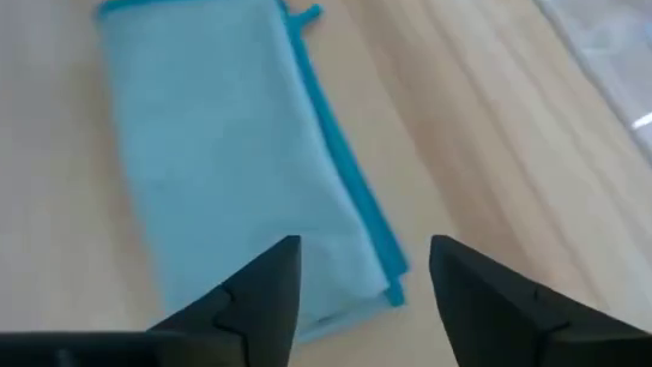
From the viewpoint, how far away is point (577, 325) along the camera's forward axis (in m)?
0.06

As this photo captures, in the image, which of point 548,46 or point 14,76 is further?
point 548,46

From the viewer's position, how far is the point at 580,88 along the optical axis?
0.23 meters

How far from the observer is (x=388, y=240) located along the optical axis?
0.19m

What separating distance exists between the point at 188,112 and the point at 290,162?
60mm

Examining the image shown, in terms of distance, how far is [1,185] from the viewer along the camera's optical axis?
0.18 m

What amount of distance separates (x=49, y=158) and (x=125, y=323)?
0.295ft

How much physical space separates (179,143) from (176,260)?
60 mm

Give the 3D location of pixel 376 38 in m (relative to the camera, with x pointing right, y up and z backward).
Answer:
(0.031, 0.087, -0.232)

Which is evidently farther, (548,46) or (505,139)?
(548,46)

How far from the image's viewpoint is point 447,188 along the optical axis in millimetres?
201

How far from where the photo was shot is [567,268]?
191mm

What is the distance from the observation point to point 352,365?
0.17 metres

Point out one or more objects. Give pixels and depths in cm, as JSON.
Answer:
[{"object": "towel", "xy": [230, 145], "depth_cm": 19.9}]

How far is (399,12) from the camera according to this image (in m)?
0.24

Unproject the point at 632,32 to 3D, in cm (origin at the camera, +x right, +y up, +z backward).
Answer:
(20.3, 10.0, -24.9)

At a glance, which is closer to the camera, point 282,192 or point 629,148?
point 282,192

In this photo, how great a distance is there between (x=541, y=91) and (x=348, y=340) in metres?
0.18
